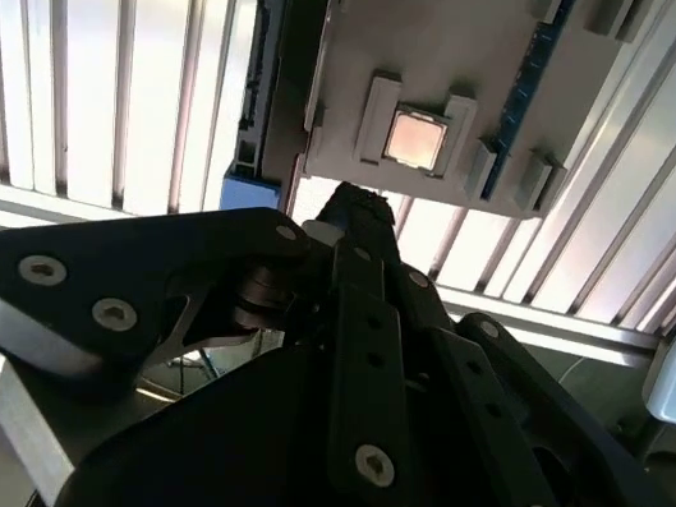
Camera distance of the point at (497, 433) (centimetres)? Maybe 8.0 centimetres.
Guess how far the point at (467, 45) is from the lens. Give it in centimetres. 29.3 centimetres or so.
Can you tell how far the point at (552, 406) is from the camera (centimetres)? 10.3 centimetres from the camera.
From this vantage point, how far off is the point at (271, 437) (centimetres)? Close to 7.0 centimetres.
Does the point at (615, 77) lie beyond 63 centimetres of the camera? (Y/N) N
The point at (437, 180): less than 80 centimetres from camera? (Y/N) Y
